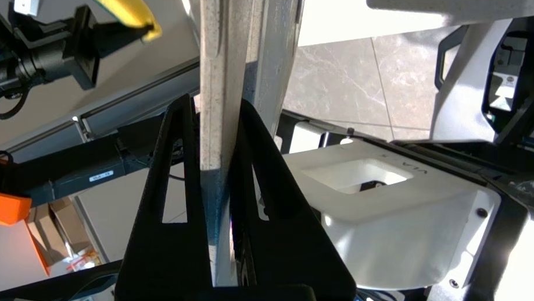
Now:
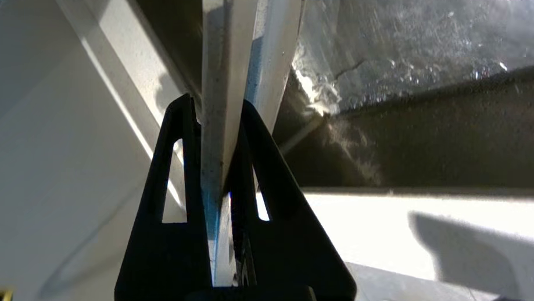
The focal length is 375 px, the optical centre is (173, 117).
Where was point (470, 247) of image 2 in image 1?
out of view
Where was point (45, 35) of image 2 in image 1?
out of view
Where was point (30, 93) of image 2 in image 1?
out of view
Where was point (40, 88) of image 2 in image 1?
out of view
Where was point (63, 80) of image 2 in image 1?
out of view
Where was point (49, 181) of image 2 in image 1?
out of view
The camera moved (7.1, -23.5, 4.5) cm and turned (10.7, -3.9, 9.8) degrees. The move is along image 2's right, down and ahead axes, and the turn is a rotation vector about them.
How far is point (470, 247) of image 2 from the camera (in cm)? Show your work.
Match in image 1: out of view, so can't triangulate
Estimated depth ~ 31.6 cm
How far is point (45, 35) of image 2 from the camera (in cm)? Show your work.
Match in image 1: out of view, so can't triangulate
Estimated depth ~ 71.8 cm
